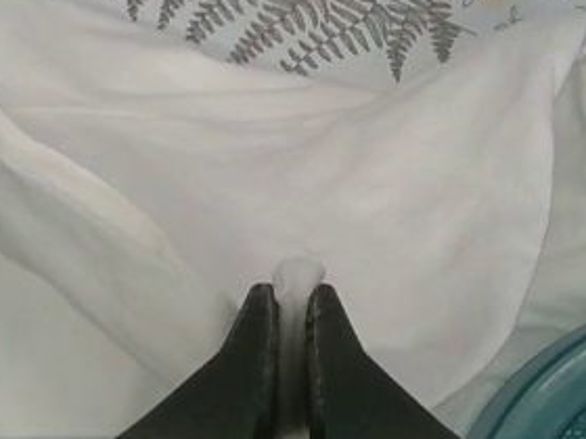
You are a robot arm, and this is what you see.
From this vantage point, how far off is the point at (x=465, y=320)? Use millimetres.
229 millimetres.
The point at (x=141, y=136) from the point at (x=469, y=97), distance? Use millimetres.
108 millimetres.
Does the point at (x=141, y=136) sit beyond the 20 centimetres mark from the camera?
Yes.
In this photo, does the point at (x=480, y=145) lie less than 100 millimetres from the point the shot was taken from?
No.
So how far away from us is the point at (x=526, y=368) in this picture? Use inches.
9.3 inches.
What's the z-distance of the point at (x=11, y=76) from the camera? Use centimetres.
28.3 centimetres.
